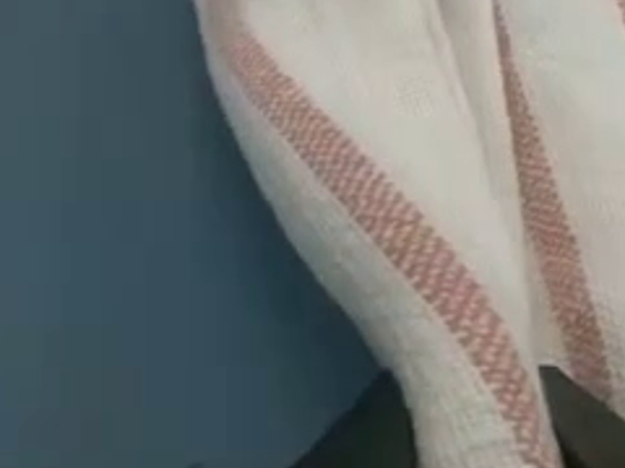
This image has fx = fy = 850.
the surface at (386, 139) z-depth = 120mm
nearest pick (the surface at (238, 84), the surface at (605, 425)) = the surface at (605, 425)
depth to the surface at (444, 453) = 86mm
the surface at (194, 94) behind the surface at (381, 331) (depth) = 43mm
